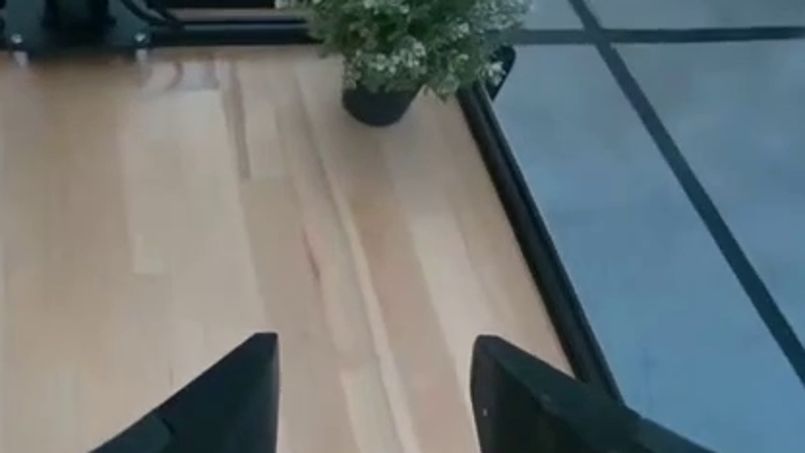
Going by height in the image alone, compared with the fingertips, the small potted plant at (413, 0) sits higher.
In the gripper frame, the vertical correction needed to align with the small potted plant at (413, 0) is 7.8cm up.
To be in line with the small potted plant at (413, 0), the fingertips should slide 5.9cm right.
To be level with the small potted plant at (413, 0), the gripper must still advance 40.5cm.
